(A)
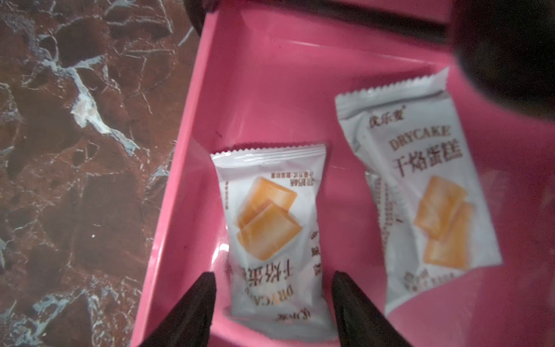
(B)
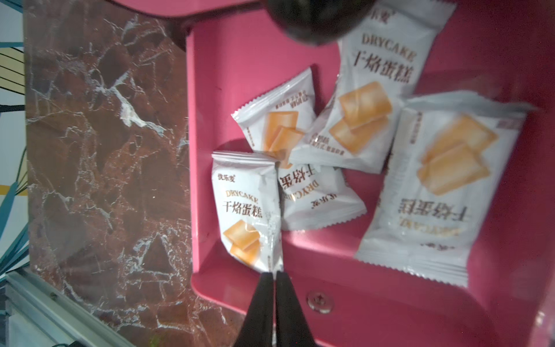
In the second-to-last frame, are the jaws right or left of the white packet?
Left.
